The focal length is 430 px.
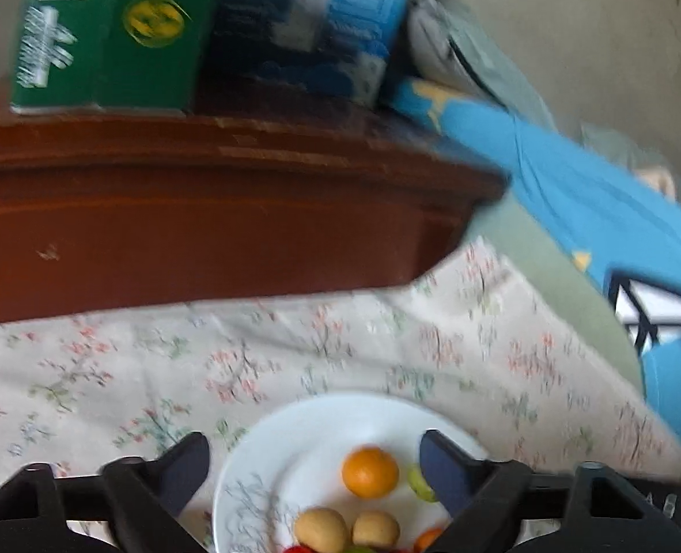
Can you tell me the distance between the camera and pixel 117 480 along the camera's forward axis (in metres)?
0.083

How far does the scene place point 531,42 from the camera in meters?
0.797

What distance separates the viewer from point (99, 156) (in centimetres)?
22.1

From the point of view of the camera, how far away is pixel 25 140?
0.625 ft

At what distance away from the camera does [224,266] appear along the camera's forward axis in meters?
0.331

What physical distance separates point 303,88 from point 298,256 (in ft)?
0.832

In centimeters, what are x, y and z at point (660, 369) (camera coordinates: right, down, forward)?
(25.6, 6.3, 26.7)

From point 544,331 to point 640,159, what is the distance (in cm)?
95.8

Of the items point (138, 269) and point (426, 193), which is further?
point (426, 193)

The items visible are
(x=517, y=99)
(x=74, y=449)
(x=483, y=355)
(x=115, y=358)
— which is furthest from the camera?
(x=517, y=99)

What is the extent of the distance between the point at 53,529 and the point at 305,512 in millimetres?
171

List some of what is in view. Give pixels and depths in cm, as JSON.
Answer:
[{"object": "brown wooden cabinet", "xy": [200, 214], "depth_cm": 29.3}, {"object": "white plate", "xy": [316, 427], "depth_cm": 27.2}, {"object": "blue carton", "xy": [316, 12], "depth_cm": 44.6}, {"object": "orange", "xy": [370, 472], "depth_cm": 23.3}, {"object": "green carton", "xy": [108, 30], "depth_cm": 18.7}, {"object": "blue garment", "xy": [632, 260], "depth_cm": 29.6}]

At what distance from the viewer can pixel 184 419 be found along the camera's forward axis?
255 millimetres

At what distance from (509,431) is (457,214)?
212 mm

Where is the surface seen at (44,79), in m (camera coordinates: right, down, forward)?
(-0.164, -0.121, 0.185)

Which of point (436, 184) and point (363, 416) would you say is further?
point (436, 184)

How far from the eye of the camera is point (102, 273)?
11.01 inches

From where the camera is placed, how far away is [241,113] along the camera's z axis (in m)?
0.280
